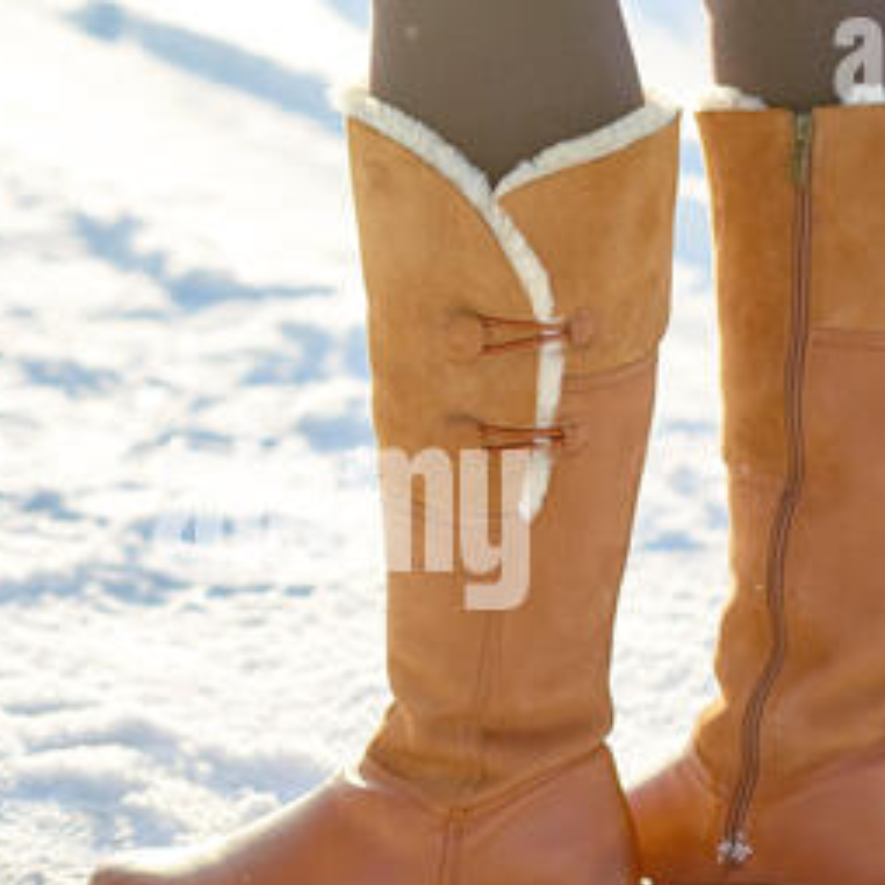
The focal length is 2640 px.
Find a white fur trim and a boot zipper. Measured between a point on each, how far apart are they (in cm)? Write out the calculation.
White fur trim: at (506, 224), depth ~ 115.6 cm
Boot zipper: at (789, 503), depth ~ 125.8 cm
Difference in the image plane ~ 18.5 cm
Depth difference = 125.8 - 115.6 = 10.2 cm
Total distance = sqrt(difference in the image plane**2 + depth difference**2) = sqrt(18.5**2 + 10.2**2) = 21.1 cm
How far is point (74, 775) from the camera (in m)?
1.453
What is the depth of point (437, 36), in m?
1.159
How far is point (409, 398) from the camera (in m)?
1.201
